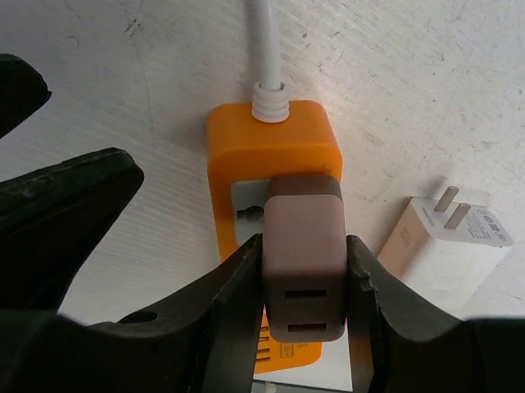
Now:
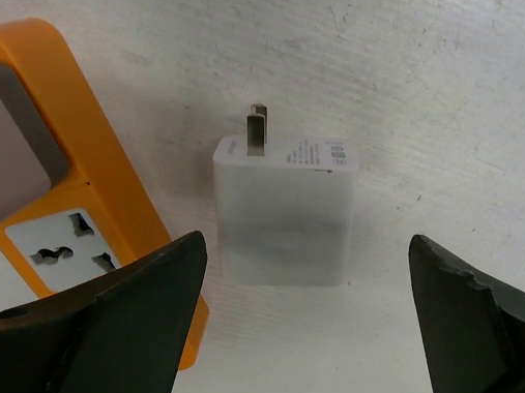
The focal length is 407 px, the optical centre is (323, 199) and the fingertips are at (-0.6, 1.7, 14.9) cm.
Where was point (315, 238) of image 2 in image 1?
[463, 283]
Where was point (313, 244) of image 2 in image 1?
[460, 287]
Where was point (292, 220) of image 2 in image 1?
[458, 273]
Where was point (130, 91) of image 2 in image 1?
[354, 161]
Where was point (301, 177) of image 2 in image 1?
[478, 249]
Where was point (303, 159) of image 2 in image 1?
[480, 234]
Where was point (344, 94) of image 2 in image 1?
[499, 179]
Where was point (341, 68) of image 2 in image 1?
[507, 163]
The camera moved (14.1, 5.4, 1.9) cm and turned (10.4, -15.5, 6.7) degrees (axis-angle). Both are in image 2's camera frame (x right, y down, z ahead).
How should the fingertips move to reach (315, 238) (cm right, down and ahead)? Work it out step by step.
Match in image 1: (463, 283)
Lens distortion: small
Without the rotation = (463, 283) rotated by (-10.4, 15.5, -6.7) degrees = (632, 356)
Shift in x = 632 - 315 = 317 px
Pixels from centre = 632 - 323 = 309 px
Depth = (focal length * move right - pixels from centre * move ahead) / shift = (407 * 14.1 - 309 * 1.9) / 317 = (5738.7 - 587.1) / 317 = 5151.6 / 317 = 16.3 cm
Right of the camera = (x - centre x) * depth / focal length = (315 - 323) * 16.3 / 407 = -0.3 cm
Down from the camera = (y - centre y) * depth / focal length = (238 - 199) * 16.3 / 407 = 1.6 cm
Offset = (right, down, depth) - fingertips = (-0.3, 1.6, 16.3) - (-0.6, 1.7, 14.9) = (0.3, -0.1, 1.4) cm
Between the fingers? maybe
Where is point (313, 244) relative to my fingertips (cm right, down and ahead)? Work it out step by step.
Match in image 1: (460, 287)
Lens distortion: small
Without the rotation = (460, 287) rotated by (-10.4, 15.5, -6.7) degrees = (629, 361)
Shift in x = 629 - 313 = 316 px
Pixels from centre = 629 - 323 = 306 px
Depth = (focal length * move right - pixels from centre * move ahead) / shift = (407 * 14.1 - 306 * 1.9) / 316 = (5738.7 - 581.4) / 316 = 5157.3 / 316 = 16.3 cm
Right of the camera = (x - centre x) * depth / focal length = (313 - 323) * 16.3 / 407 = -0.4 cm
Down from the camera = (y - centre y) * depth / focal length = (244 - 199) * 16.3 / 407 = 1.8 cm
Offset = (right, down, depth) - fingertips = (-0.4, 1.8, 16.3) - (-0.6, 1.7, 14.9) = (0.2, 0.1, 1.4) cm
Between the fingers? maybe
